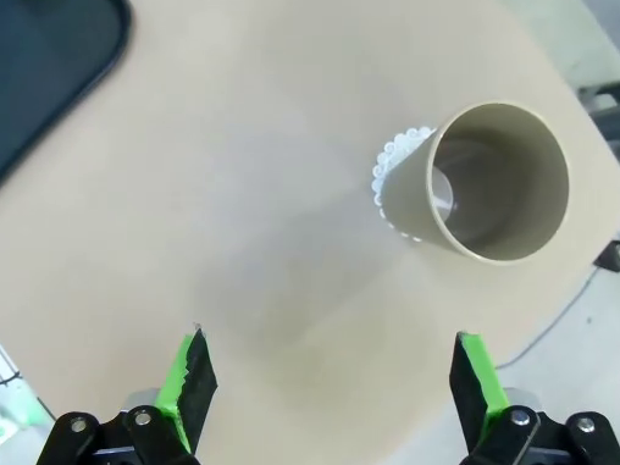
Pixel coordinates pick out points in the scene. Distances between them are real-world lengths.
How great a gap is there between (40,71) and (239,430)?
1.243ft

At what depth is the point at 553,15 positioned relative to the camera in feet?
4.133

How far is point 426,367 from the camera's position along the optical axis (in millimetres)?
373

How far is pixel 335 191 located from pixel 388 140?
6.3cm

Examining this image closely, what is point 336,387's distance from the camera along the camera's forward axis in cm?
36.9

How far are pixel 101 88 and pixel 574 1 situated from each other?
1.637 m

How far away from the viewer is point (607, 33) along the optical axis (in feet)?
4.197

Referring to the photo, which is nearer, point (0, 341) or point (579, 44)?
point (0, 341)

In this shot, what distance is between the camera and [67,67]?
34.7 cm

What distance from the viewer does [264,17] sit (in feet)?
1.176

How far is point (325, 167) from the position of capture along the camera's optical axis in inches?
14.35

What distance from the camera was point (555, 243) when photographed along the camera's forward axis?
0.378 m

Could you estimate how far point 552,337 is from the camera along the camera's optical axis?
129.0 cm

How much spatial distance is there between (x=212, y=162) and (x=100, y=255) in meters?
0.128

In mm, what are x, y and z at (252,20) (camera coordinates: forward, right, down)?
(358, -52, -186)

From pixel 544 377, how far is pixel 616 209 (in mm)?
1146

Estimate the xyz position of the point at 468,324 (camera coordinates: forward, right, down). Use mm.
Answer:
(375, 141, 82)

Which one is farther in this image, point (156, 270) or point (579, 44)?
point (579, 44)

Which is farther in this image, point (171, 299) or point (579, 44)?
point (579, 44)

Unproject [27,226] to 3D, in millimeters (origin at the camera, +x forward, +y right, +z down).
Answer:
(351, -260, -5)

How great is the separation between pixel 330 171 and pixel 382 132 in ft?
0.185
